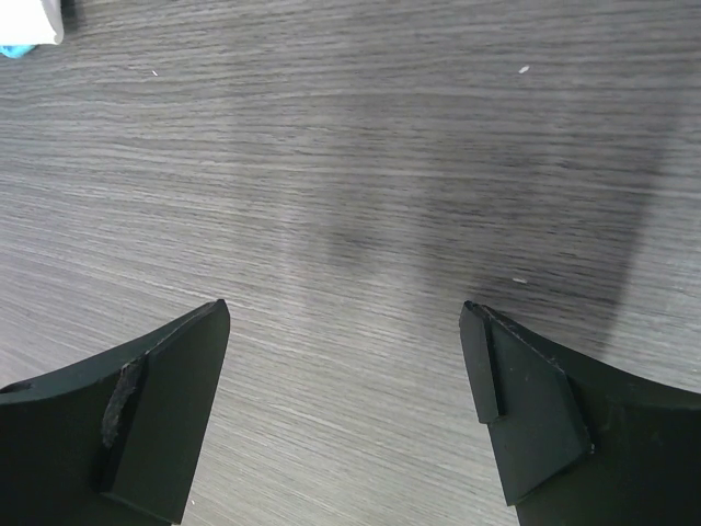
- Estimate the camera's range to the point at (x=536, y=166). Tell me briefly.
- It's 0.128 meters away.
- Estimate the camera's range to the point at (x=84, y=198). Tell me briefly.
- It's 0.239 meters away.
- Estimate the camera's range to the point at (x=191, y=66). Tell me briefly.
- It's 0.177 meters away.
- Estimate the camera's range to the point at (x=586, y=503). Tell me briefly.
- It's 0.075 meters away.
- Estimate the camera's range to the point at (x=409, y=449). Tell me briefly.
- It's 0.184 meters away.
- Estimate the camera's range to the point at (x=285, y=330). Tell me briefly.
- It's 0.197 meters away.
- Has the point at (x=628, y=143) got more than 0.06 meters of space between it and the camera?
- Yep
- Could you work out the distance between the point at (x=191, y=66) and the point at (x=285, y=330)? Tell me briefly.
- Somewhere around 0.120 meters.
